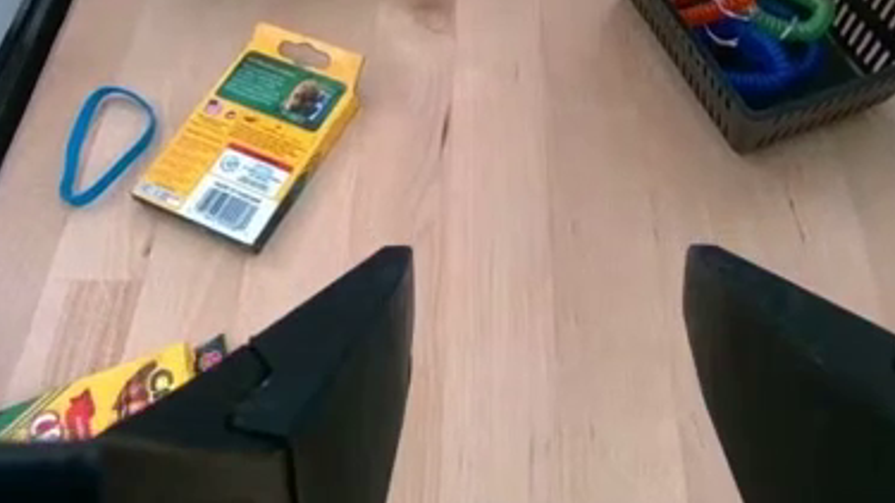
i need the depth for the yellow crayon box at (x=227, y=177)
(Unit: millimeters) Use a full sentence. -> The yellow crayon box at (x=227, y=177) lies at roughly 372 millimeters from the camera.
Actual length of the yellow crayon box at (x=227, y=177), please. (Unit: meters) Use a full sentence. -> The length of the yellow crayon box at (x=227, y=177) is about 0.112 meters.
